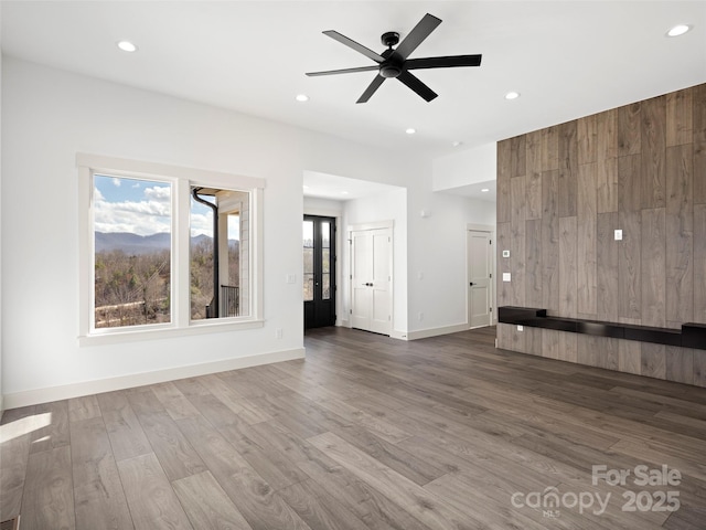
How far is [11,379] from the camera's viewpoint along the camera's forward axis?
11.6ft

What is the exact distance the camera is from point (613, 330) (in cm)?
464

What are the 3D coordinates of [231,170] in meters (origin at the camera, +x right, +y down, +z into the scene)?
(-1.52, -1.17, 4.80)

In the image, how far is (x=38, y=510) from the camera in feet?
6.83

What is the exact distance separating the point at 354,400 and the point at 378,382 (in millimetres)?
626

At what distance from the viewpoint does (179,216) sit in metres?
4.46

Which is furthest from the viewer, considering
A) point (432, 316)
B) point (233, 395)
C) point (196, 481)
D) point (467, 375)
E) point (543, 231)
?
point (432, 316)

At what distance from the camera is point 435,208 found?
721 centimetres

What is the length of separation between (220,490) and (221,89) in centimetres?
383

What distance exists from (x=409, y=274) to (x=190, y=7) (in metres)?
4.97

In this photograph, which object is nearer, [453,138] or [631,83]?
[631,83]

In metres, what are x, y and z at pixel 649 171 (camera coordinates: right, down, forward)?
(3.48, -1.09, 4.54)

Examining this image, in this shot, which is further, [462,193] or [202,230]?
[462,193]

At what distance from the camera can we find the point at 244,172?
16.1ft

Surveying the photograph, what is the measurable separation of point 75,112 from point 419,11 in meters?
3.44

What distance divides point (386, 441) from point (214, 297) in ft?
9.64

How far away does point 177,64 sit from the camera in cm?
369

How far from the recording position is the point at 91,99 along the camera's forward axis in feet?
12.9

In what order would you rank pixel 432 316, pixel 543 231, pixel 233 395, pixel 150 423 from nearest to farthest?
1. pixel 150 423
2. pixel 233 395
3. pixel 543 231
4. pixel 432 316

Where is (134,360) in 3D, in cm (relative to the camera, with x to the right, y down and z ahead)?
(-234, 102, 414)

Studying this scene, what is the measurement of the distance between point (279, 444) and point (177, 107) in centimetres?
379

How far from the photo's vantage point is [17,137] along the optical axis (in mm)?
3584

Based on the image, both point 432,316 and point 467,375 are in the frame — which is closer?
point 467,375
